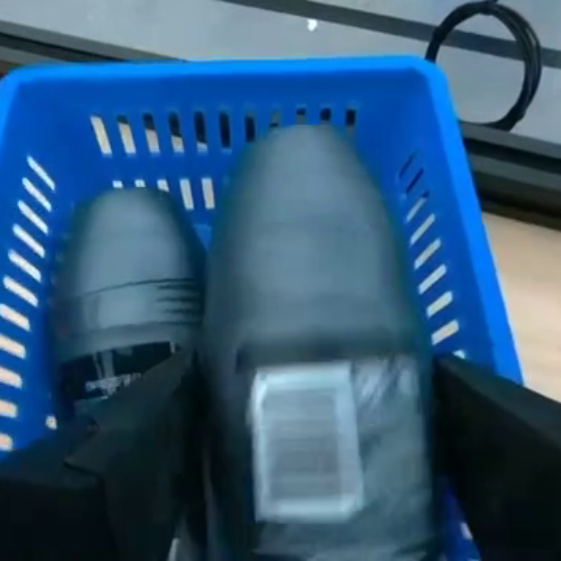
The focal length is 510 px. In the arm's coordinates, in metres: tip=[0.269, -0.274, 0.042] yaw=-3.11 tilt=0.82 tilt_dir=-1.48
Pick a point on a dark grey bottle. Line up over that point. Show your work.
Dark grey bottle: at (307, 296)
Where the gripper would land: (307, 370)
Error right in the image ≈ -0.001 m
Error up in the image ≈ 0.002 m
Image right, in the arm's axes = (cos(yaw), sin(yaw)) = (cos(-3.11), sin(-3.11)) = (-1.000, -0.032)
Image up, in the arm's axes = (-sin(yaw), cos(yaw)) = (0.032, -1.000)
Move = error right × image right + error up × image up = -0.001 × (-1.000, -0.032) + 0.002 × (0.032, -1.000) = (0.001, -0.002) m
New position = tip + move = (0.269, -0.274) + (0.001, -0.002) = (0.270, -0.276) m
Distance to move = √(0.001² + (-0.002)²) = 0.002 m
Lined up already (within 0.02 m)? 0.002 < 0.02, so yes
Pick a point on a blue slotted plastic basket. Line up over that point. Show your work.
Blue slotted plastic basket: at (16, 173)
Where the gripper would land: (307, 370)
Error right in the image ≈ -0.067 m
Error up in the image ≈ 0.044 m
Image right, in the arm's axes = (cos(yaw), sin(yaw)) = (cos(-3.11), sin(-3.11)) = (-1.000, -0.032)
Image up, in the arm's axes = (-sin(yaw), cos(yaw)) = (0.032, -1.000)
Move = error right × image right + error up × image up = -0.067 × (-1.000, -0.032) + 0.044 × (0.032, -1.000) = (0.068, -0.042) m
New position = tip + move = (0.269, -0.274) + (0.068, -0.042) = (0.337, -0.316) m
Distance to move = √(0.068² + (-0.042)²) = 0.080 m
Lined up already (within 0.02 m)? 0.080 ≥ 0.02, so no
